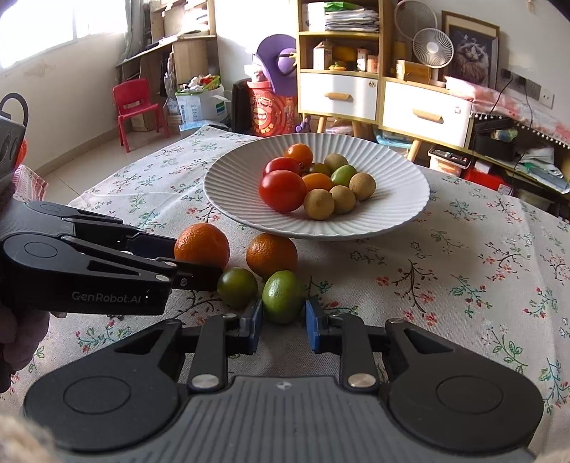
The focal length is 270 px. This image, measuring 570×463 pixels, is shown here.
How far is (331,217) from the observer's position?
0.223 meters

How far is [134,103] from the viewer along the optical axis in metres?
1.578

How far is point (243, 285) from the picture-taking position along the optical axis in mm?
164

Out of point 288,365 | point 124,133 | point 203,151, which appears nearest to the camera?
point 288,365

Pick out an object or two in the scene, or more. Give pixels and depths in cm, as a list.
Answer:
- darker lime (236, 286): 16.3 cm
- white ribbed plate (398, 206): 20.3 cm

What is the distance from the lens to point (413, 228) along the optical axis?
0.226 meters

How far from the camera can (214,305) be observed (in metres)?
0.175

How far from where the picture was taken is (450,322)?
146mm

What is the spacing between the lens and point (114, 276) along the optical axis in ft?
0.303

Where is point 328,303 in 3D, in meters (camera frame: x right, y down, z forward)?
(0.029, 0.040, 0.166)

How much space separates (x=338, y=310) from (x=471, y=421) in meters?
0.127

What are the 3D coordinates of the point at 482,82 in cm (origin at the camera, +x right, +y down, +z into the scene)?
(88.4, -70.9, 75.7)

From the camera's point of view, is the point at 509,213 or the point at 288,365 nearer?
the point at 288,365

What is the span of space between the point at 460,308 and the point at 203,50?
1973mm

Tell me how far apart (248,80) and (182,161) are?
3.811 feet

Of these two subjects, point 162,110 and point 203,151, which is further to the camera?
point 162,110

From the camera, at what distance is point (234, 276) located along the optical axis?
0.544ft

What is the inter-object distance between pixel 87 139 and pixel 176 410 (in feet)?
8.388
